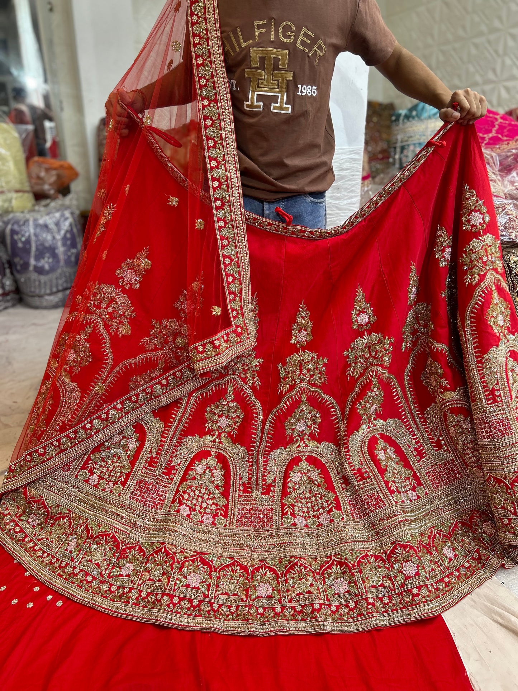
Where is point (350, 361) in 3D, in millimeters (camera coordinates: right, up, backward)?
(268, -46, -1335)

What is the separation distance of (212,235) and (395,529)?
0.87 metres

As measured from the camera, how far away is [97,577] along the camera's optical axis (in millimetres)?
1039

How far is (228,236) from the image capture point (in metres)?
1.22

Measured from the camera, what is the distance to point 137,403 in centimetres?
128

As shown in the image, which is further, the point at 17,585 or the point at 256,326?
the point at 256,326

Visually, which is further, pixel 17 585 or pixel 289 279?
pixel 289 279

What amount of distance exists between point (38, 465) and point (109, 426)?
0.66 feet

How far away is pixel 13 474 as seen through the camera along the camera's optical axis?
4.00 ft

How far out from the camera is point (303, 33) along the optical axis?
1.18 m

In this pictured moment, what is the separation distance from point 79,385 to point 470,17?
3.77m

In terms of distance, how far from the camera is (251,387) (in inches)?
51.8

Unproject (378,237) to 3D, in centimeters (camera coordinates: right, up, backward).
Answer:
(34, 31, -131)

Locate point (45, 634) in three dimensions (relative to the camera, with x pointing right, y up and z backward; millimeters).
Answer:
(-435, -588, -931)

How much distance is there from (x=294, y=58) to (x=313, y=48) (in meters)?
0.06

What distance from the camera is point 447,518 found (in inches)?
45.1

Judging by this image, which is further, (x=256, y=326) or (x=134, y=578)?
(x=256, y=326)

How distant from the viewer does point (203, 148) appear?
47.3 inches

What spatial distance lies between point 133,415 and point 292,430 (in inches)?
17.7

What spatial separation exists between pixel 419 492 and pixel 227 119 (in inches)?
43.1

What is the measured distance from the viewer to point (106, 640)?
0.92 metres
